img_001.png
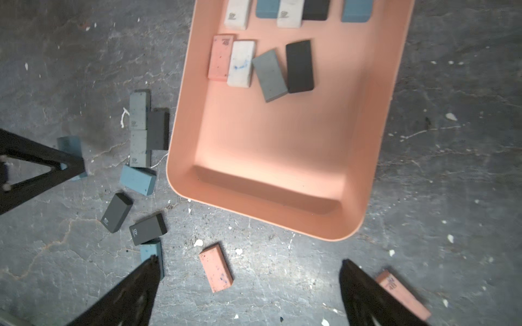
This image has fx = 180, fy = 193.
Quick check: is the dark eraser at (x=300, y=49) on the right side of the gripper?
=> yes
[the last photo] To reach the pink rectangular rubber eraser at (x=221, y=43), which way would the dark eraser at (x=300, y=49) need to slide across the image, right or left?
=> left
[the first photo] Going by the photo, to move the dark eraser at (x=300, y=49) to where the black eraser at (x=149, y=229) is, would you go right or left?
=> left
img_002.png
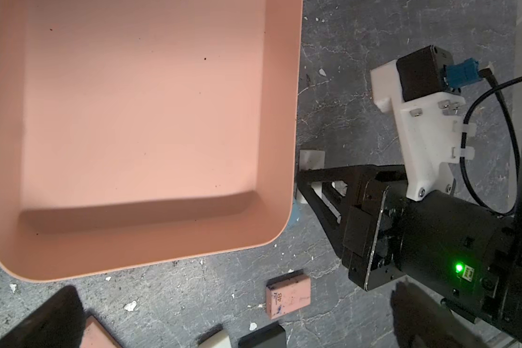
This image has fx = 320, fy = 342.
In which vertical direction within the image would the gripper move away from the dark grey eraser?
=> up
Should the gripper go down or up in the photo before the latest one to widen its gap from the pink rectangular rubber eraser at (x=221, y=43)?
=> down
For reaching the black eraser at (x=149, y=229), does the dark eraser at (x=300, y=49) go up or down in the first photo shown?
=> down
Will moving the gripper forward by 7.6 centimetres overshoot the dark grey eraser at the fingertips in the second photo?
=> no
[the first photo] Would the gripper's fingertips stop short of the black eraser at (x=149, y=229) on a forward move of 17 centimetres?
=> no
